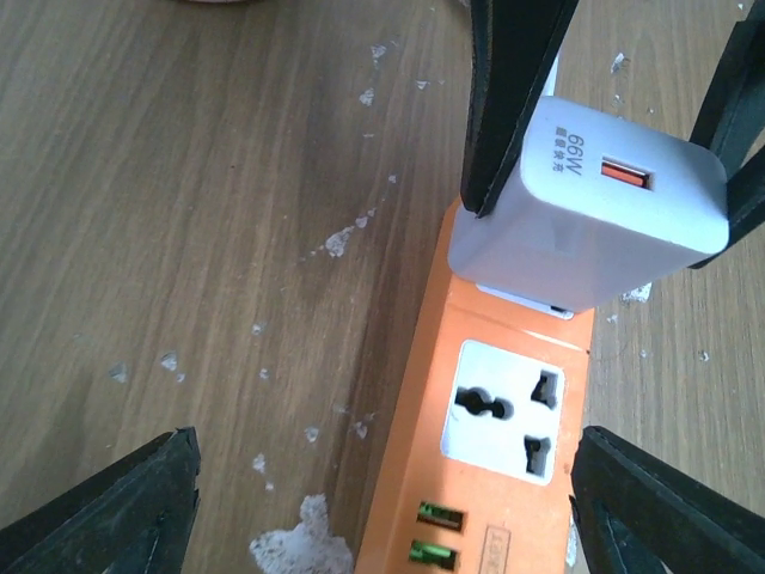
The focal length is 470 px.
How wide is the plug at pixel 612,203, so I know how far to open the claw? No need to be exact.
roughly 0.05 m
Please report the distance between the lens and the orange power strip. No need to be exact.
Looks like 0.12 m.
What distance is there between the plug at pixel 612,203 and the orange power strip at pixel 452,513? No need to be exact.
~0.09 m
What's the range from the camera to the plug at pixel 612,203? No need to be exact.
Looks like 0.10 m.
